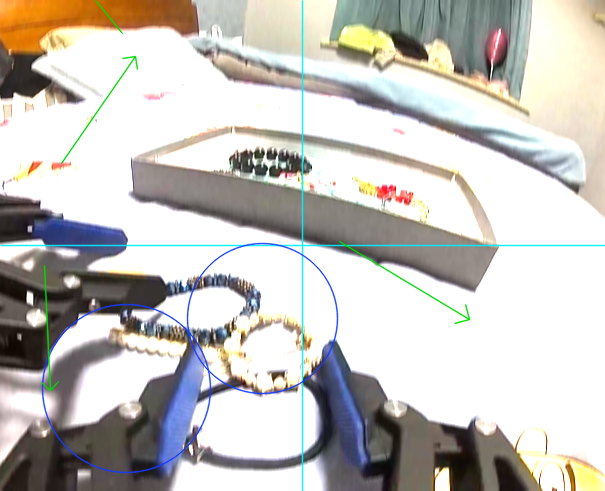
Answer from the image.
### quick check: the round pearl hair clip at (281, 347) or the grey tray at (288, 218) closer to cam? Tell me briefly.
Should be the round pearl hair clip.

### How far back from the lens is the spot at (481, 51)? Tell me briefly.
I'd say 203.1 cm.

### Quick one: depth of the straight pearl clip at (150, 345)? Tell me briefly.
The depth is 11.9 cm.

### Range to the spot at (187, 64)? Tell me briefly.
Its depth is about 101.5 cm.

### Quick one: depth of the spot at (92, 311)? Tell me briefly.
Estimated at 9.7 cm.

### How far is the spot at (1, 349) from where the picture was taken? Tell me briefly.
The spot at (1, 349) sits about 5.6 cm away.

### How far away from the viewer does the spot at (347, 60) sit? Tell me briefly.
Estimated at 204.0 cm.

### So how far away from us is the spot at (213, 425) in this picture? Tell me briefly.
Around 9.5 cm.

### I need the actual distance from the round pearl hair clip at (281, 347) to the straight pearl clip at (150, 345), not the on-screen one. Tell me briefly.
5.8 cm or so.

